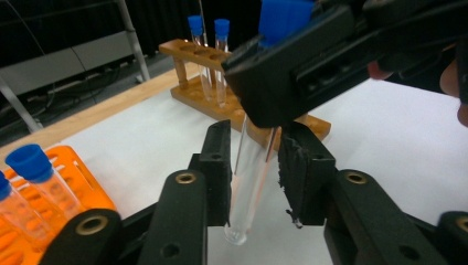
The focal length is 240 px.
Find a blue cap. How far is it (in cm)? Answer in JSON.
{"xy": [28, 161], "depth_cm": 12.6}
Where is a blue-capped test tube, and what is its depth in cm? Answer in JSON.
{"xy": [221, 23], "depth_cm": 26.6}
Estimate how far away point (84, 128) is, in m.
0.381
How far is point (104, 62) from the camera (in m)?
1.568
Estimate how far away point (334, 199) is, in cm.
6.6
